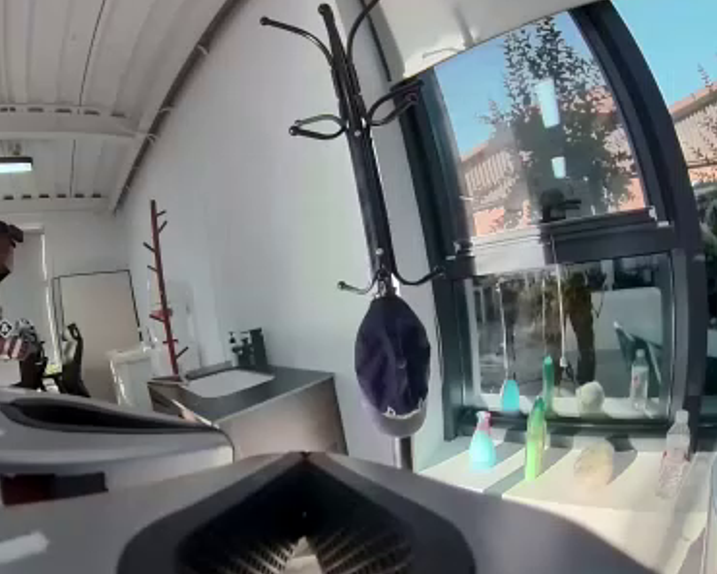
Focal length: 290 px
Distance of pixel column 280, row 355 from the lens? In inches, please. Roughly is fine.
46 inches.
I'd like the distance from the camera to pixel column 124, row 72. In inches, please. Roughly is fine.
59 inches.
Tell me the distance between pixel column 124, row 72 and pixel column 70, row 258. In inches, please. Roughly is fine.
97 inches.
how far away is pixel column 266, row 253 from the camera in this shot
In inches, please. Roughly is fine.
46 inches.
